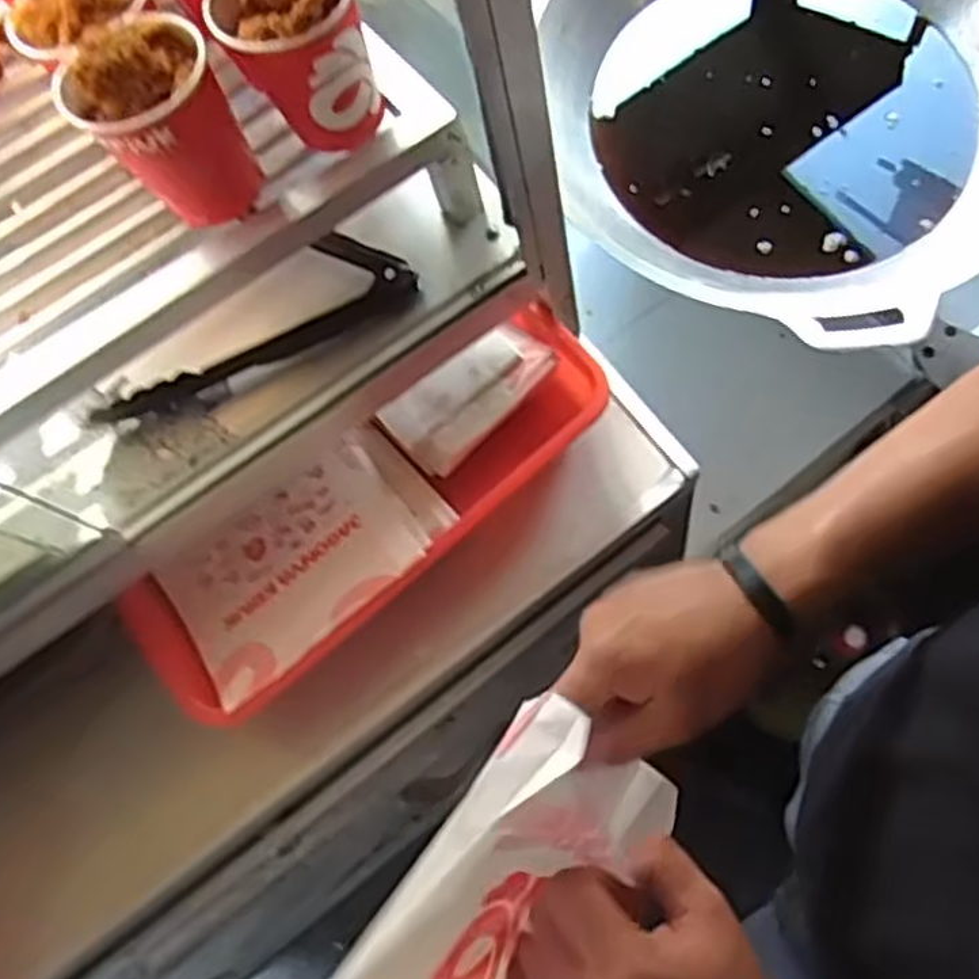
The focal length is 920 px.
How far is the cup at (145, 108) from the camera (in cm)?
49.6
